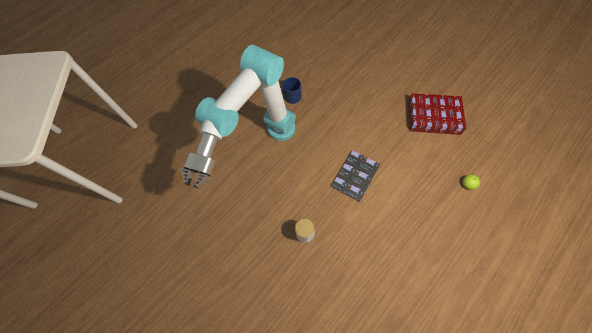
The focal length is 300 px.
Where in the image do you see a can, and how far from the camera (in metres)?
[304,230], 1.093 metres

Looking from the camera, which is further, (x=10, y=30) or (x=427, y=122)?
(x=10, y=30)

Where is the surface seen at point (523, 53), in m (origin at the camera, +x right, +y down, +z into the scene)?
(1.172, -0.580, 1.524)

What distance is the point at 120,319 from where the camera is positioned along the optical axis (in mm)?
1098

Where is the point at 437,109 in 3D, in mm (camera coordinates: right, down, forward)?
(643, -259, 1342)

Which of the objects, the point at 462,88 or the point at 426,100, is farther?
the point at 462,88

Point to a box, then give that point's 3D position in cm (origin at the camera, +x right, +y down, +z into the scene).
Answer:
[437, 113], at (63.5, -23.6, 133.2)

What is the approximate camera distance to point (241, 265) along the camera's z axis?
1158mm

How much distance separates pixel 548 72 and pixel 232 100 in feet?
5.124

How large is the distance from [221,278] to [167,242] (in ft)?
0.907

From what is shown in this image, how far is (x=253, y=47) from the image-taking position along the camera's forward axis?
945 millimetres

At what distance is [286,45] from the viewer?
1622mm

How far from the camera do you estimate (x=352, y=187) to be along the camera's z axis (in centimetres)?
125.5

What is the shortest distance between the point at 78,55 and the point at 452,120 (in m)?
1.997

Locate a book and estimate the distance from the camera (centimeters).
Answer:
[355,176], 127.6 centimeters

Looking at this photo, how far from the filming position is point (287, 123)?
1.279 metres

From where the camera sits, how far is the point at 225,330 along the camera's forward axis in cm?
106.7

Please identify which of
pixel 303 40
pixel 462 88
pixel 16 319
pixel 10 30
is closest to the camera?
pixel 16 319

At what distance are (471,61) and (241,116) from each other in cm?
120.7

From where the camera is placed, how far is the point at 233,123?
1026 millimetres

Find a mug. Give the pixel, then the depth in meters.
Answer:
(292, 86), 1.466 meters
